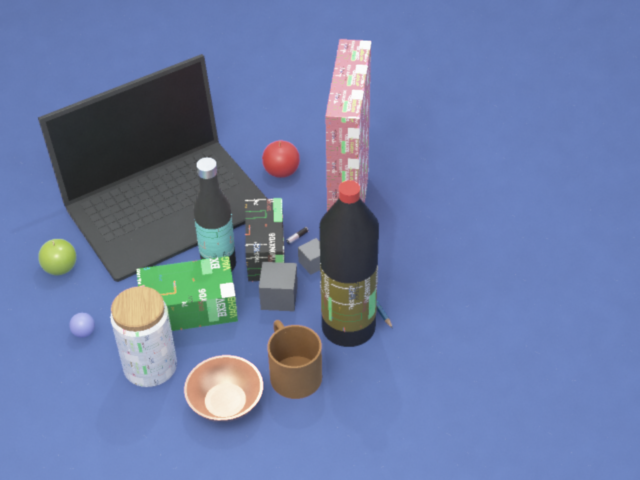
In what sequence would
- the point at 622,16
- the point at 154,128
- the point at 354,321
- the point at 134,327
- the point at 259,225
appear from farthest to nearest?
the point at 622,16, the point at 154,128, the point at 259,225, the point at 354,321, the point at 134,327

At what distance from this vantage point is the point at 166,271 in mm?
1765

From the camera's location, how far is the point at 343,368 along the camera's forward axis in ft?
5.607

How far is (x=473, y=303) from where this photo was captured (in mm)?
1795

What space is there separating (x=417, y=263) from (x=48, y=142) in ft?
2.170

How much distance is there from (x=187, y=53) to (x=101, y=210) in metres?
0.483

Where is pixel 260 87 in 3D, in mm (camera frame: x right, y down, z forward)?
(-119, -306, 2187)

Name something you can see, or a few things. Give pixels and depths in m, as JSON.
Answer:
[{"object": "box", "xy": [194, 291], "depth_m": 1.735}, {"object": "cube", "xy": [310, 256], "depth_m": 1.821}]

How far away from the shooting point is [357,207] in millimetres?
1552

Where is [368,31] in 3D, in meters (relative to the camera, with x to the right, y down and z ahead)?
(0.103, -0.442, 2.310)

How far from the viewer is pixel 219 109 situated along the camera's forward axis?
7.030 ft

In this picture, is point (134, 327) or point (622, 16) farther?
point (622, 16)

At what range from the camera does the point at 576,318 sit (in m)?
1.770

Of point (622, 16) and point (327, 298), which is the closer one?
point (327, 298)

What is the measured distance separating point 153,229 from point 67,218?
0.165 m

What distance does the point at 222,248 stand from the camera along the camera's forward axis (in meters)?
1.798

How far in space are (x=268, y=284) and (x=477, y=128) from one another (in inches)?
23.06

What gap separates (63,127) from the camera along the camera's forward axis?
1.855 metres
